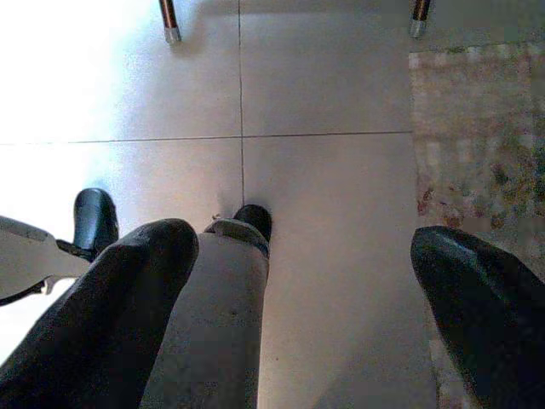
1. Estimate how far from the lens the floor tiles at [332, 214] is. Roughly is fine. Reply in plain English.
About 24 inches from the camera.
2. Estimate how far from the lens the spot at [358, 374] is. Roughly is fine. Reply in plain English.
About 24 inches from the camera.
3. Estimate how far from the lens the spot at [362, 140] is. Roughly is fine. Reply in plain English.
About 24 inches from the camera.
4. Estimate how far from the lens the spot at [141, 241] is. Roughly is fine. Reply in plain English.
About 3 inches from the camera.
5. Estimate how far from the lens the spot at [223, 76] is. Roughly is fine. Reply in plain English.
About 24 inches from the camera.
6. Estimate how far from the lens the spot at [48, 81] is. Roughly is fine. Reply in plain English.
About 24 inches from the camera.
